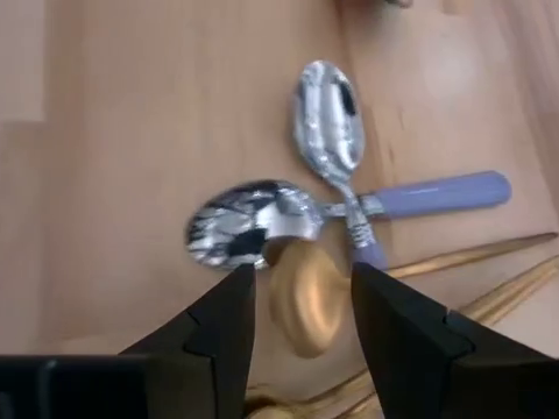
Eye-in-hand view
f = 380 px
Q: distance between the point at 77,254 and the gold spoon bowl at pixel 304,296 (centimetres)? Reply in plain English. I'd say 7.9 cm.
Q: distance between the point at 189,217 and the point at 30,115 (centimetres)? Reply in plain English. I'd say 6.8 cm.
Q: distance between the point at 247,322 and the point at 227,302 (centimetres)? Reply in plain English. I'd say 1.0 cm.
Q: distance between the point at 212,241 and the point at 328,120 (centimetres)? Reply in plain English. I'd say 7.1 cm.
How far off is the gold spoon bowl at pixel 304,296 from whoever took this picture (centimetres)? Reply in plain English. Roughly 12.8 cm.
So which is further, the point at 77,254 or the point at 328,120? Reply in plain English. The point at 328,120 is the farther one.
